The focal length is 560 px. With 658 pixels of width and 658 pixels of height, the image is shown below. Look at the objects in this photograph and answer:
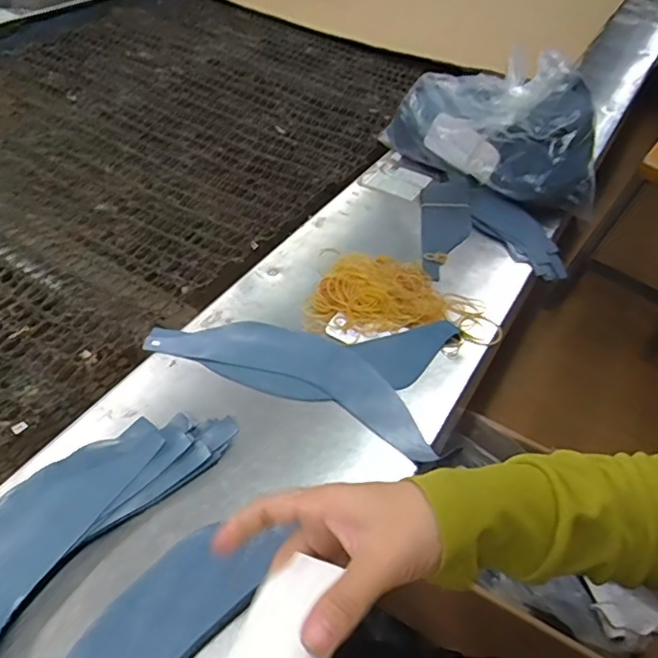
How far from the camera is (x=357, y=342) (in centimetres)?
55.5

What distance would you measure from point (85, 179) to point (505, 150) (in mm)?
555

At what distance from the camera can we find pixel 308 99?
993 mm

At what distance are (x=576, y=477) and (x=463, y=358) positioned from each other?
23.6 cm

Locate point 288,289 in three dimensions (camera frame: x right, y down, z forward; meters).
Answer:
(-0.044, -0.042, 0.594)

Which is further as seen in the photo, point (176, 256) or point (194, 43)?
point (194, 43)

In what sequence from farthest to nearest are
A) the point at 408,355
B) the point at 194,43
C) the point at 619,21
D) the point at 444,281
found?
the point at 619,21 > the point at 194,43 > the point at 444,281 > the point at 408,355

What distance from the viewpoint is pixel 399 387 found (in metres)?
0.52

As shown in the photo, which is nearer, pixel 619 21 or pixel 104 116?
pixel 104 116

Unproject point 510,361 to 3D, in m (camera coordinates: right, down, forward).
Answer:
(0.618, 0.112, 1.909)

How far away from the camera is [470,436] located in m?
1.08

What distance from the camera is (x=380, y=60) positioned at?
3.704 ft

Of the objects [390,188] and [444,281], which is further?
[390,188]

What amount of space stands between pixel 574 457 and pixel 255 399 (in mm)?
264

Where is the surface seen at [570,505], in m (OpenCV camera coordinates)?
(0.135, 0.099, 0.312)

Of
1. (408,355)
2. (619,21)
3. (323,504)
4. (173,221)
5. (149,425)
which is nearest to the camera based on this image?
(323,504)

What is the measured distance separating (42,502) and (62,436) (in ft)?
0.27

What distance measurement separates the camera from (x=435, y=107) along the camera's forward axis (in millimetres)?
737

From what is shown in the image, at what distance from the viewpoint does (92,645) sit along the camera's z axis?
0.33 metres

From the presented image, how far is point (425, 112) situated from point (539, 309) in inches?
51.87

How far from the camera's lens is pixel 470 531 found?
280 mm

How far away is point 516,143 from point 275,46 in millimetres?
643

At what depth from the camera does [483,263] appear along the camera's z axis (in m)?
0.67
